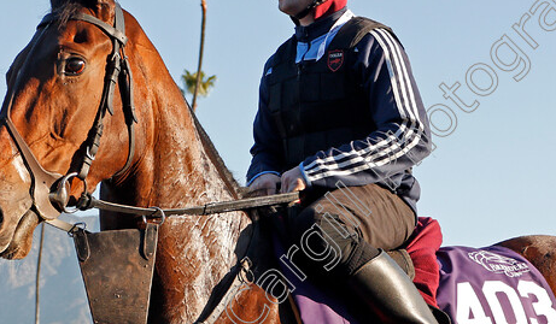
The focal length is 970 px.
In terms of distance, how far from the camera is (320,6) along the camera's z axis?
501cm

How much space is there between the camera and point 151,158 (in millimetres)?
4231

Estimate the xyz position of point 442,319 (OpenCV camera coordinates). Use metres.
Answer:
(0.79, 0.76, 4.69)

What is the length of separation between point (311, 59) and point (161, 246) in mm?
1293

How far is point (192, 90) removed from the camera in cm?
2486

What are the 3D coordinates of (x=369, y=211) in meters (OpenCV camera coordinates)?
(0.42, 0.23, 4.47)

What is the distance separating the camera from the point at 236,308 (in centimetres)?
423

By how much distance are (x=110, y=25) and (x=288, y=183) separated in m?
1.08

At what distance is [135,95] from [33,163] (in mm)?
632

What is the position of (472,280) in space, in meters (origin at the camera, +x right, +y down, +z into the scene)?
(1.00, 0.61, 5.03)

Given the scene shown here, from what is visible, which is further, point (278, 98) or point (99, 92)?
point (278, 98)

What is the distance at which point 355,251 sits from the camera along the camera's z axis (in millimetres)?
4260

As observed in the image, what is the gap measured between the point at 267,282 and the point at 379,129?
888 millimetres

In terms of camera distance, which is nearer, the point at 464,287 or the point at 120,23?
the point at 120,23

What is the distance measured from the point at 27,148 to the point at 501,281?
8.80 feet

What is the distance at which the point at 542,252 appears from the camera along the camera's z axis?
18.8 ft

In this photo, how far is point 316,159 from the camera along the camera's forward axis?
446 centimetres

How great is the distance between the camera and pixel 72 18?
13.3ft

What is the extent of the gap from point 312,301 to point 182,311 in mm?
573

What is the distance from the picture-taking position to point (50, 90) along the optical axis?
12.6 ft
